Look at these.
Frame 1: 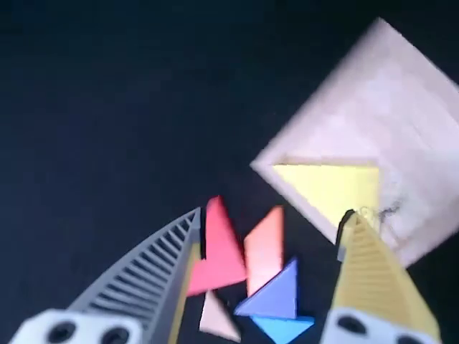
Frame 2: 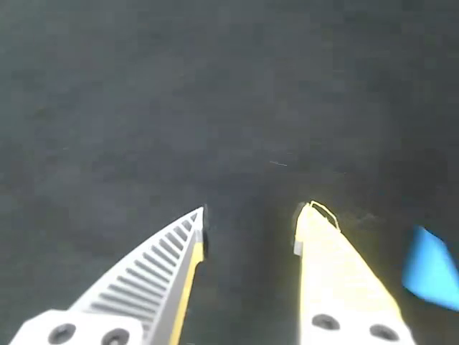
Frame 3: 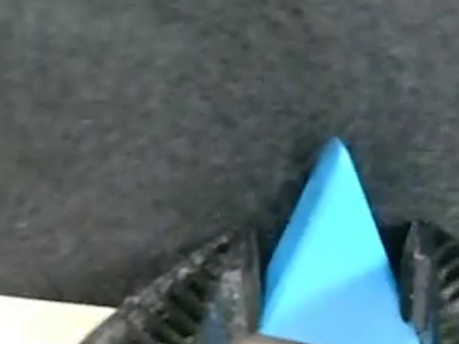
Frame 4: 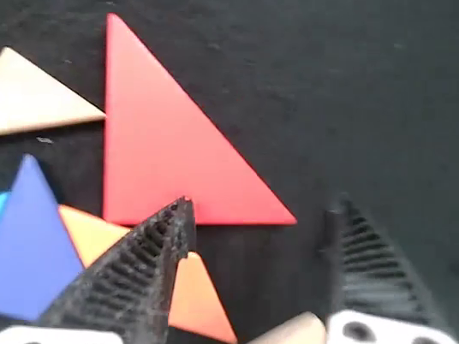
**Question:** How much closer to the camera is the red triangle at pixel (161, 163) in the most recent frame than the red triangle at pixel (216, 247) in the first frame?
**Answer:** 4.4 in

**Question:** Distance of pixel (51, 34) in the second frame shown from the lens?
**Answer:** 6.3 in

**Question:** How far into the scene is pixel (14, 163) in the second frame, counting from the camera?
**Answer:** 6.7 in

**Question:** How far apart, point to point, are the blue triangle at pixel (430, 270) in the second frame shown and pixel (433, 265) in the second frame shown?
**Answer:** 0.1 in

